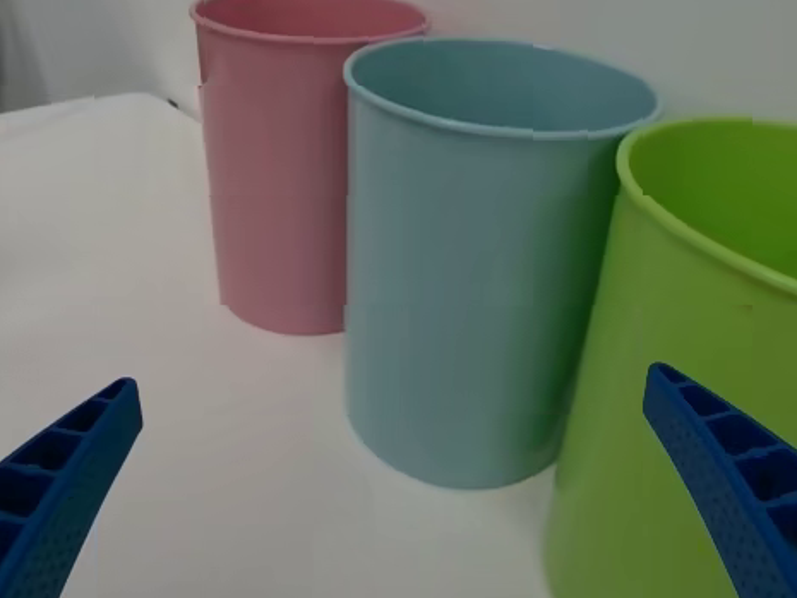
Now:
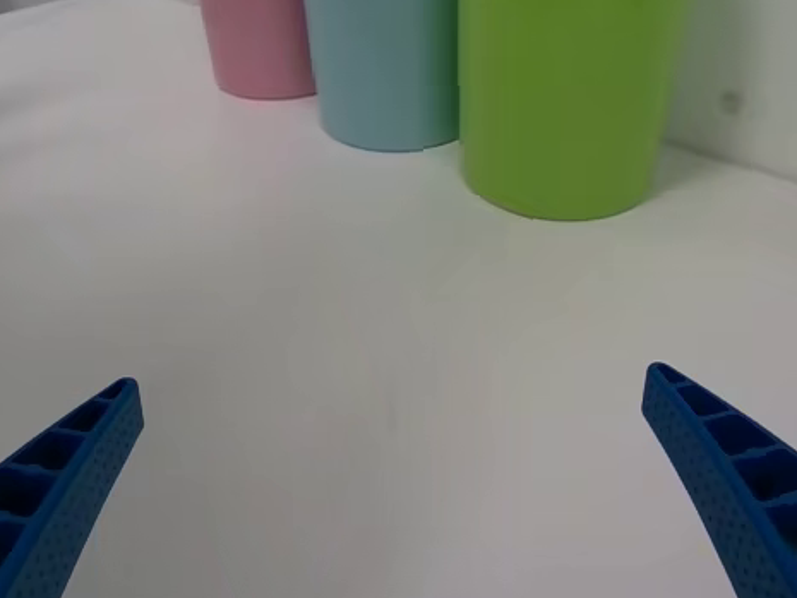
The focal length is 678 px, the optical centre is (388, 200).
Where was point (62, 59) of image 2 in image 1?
[40, 205]
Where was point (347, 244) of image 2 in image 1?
out of view
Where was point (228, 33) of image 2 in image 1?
[240, 244]
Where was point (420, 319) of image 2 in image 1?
out of view
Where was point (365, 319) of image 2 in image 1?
out of view
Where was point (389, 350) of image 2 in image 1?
out of view
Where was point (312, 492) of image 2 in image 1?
out of view
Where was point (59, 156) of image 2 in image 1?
out of view
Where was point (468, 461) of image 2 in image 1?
out of view
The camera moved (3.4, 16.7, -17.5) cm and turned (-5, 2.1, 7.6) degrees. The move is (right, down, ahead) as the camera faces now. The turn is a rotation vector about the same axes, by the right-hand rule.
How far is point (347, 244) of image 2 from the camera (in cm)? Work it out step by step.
Same point in image 1: out of view, so can't triangulate
Depth ≈ 46.5 cm
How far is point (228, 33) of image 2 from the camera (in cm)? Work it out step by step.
Same point in image 1: (240, 244)
Lens distortion: small
Without the rotation = (240, 244) rotated by (5, -2.1, -7.6) degrees = (218, 206)
Shift in y = 206 − 33 = 173 px
Pixels from centre = 206 − 200 = 6 px
Depth = (focal length × move down − pixels from centre × move ahead) ÷ shift = (678 × 16.7 − 6 × (-17.5)) ÷ 173 = (11322.6 − (-105)) ÷ 173 = 11427.6 ÷ 173 = 66.1 cm
